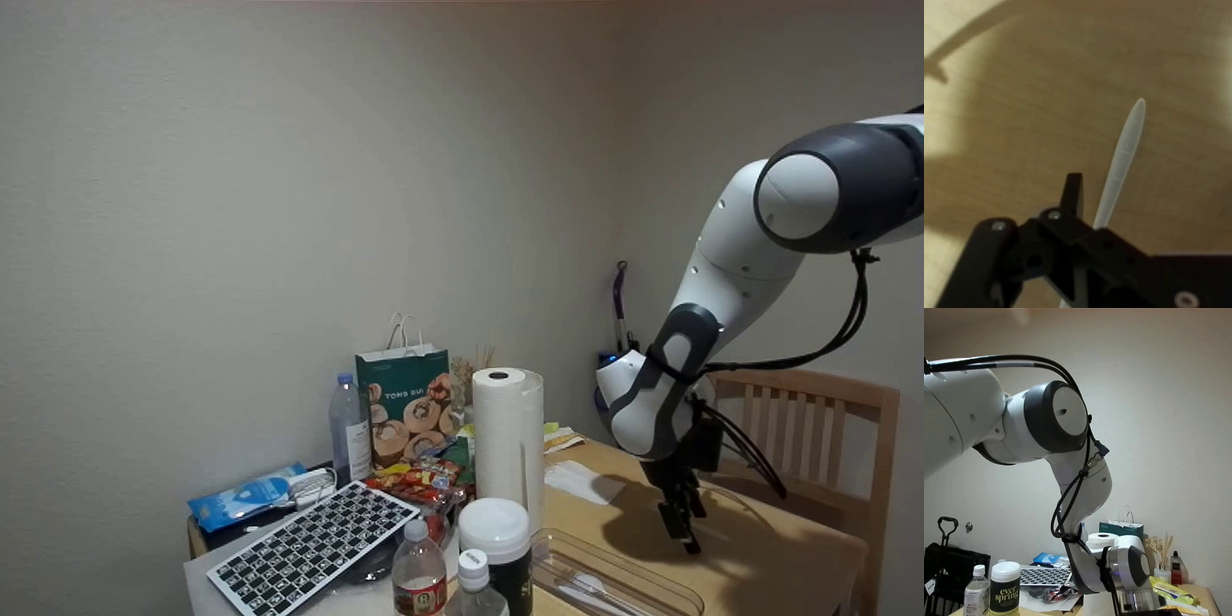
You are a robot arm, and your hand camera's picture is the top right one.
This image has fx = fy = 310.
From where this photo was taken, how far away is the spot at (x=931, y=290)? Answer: I'd say 19.2 cm.
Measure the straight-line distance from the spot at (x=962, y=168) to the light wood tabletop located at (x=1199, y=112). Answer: Approximately 13.8 cm.
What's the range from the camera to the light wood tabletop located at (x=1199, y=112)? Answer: Maybe 16.2 cm.
